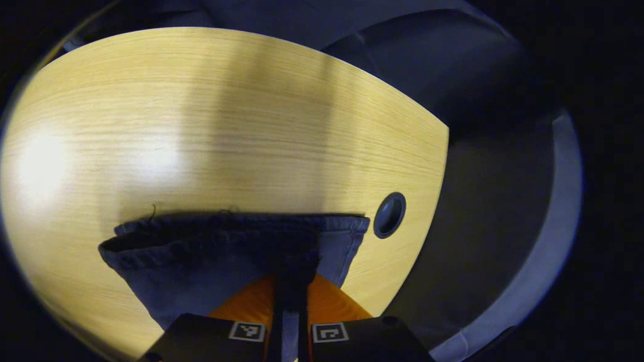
[request] What depth does the camera see the surface at (214, 152) at?
(A) 121 millimetres (B) 82 millimetres
[reply] A
[request] Depth reading at the surface at (162, 124)?
(A) 95 millimetres (B) 141 millimetres (C) 64 millimetres
[reply] A
[request] Would you say the surface at (261, 209) lies more than 200 millimetres from where the camera is?
(A) No (B) Yes
[reply] A
[request] What depth does the camera see the surface at (185, 305) at?
(A) 46 millimetres (B) 10 millimetres (C) 22 millimetres (D) 98 millimetres
[reply] D
[request] Need the closer of the surface at (299, 234) and the surface at (464, 192) to the camera.
(A) the surface at (299, 234) (B) the surface at (464, 192)
[reply] A
[request] How much distance separates the camera from the surface at (426, 113)?
(A) 272 millimetres (B) 460 millimetres (C) 778 millimetres (D) 161 millimetres
[reply] A
